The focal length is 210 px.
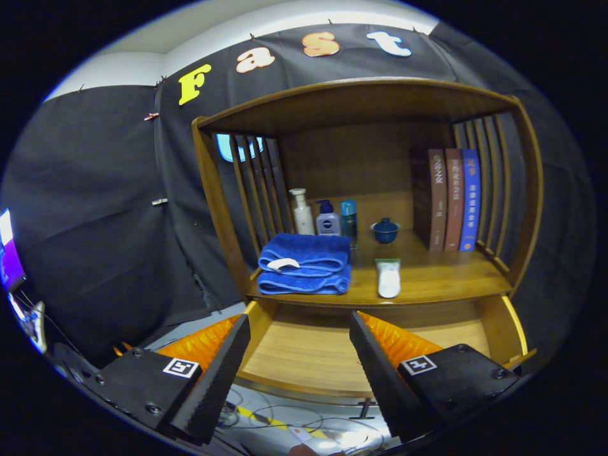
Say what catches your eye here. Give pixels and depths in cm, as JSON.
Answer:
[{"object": "small blue lidded cup", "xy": [385, 230], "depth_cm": 48.0}, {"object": "pump bottle", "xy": [327, 218], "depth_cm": 52.2}, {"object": "white tube", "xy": [389, 278], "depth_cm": 34.5}, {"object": "white bottle", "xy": [303, 212], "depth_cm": 52.6}, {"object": "wooden drawer", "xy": [308, 354], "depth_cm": 33.2}, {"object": "countertop", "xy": [441, 278], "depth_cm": 32.7}]

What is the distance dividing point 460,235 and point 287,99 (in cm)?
46.3

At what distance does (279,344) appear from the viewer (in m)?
0.370

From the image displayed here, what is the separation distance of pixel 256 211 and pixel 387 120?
0.439 meters

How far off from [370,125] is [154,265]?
126.2cm

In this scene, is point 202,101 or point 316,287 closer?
point 316,287

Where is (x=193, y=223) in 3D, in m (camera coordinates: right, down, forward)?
(-0.666, -0.039, 1.130)

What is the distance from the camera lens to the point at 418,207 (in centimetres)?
49.6

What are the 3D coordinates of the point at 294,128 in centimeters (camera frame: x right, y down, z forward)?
(-2.2, -29.5, 48.1)

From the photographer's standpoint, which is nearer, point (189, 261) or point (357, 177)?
point (357, 177)

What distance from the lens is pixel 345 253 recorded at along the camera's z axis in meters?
0.398

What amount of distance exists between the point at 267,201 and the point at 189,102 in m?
1.035

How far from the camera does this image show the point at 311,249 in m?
0.424

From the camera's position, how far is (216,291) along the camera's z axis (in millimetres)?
1226

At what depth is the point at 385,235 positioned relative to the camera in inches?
19.03

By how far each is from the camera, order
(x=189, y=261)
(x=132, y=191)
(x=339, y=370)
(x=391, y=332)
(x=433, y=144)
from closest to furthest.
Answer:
(x=391, y=332) → (x=339, y=370) → (x=433, y=144) → (x=132, y=191) → (x=189, y=261)

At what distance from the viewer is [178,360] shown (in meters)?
0.061

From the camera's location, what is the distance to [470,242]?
14.42 inches
